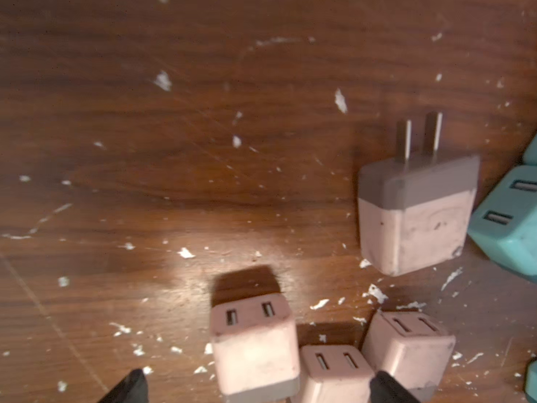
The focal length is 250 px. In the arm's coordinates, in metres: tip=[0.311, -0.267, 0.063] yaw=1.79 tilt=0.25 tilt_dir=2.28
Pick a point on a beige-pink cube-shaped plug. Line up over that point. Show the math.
Beige-pink cube-shaped plug: at (251, 326)
Spot straight below the gripper: (246, 328)
Gap right in the picture ≈ 0.003 m
Gap up in the picture ≈ 0.000 m
Picture right, in the arm's axes = (cos(yaw), sin(yaw)) = (cos(1.79), sin(1.79)) = (-0.217, 0.976)
Picture up, in the arm's axes = (-sin(yaw), cos(yaw)) = (-0.976, -0.217)
Move = gap right · picture right + gap up · picture up = 0.003 · (-0.217, 0.976) + 0.000 · (-0.976, -0.217) = (-0.001, 0.003) m
Target = tip + move = (0.311, -0.267) + (-0.001, 0.003) = (0.310, -0.264) m
Length of the move = √((-0.001)² + 0.003²) = 0.003 m
Lined up to begin with (within 0.02 m)? 0.003 < 0.02, so yes
